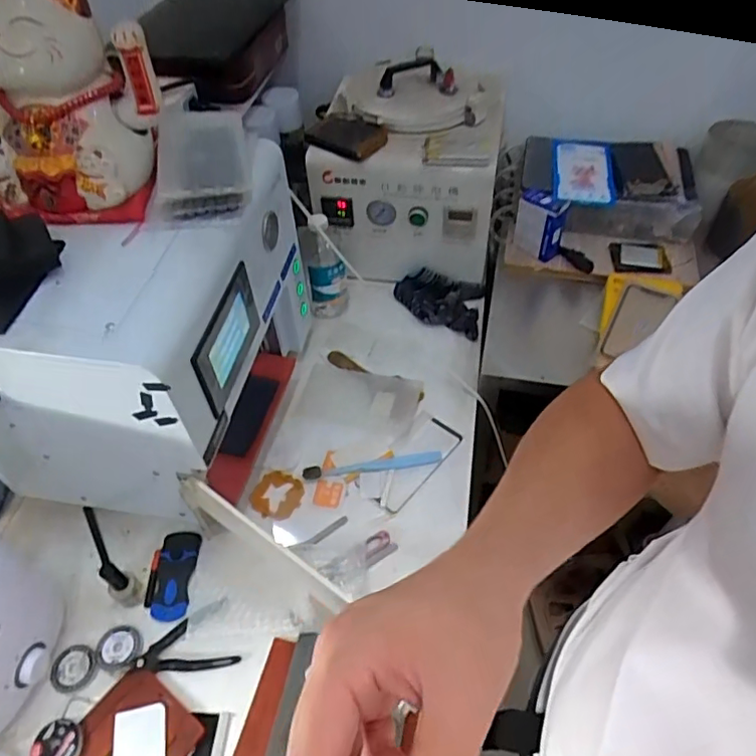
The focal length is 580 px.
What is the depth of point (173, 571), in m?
0.687
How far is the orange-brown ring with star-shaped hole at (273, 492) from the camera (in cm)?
76.4
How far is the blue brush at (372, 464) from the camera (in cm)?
77.4
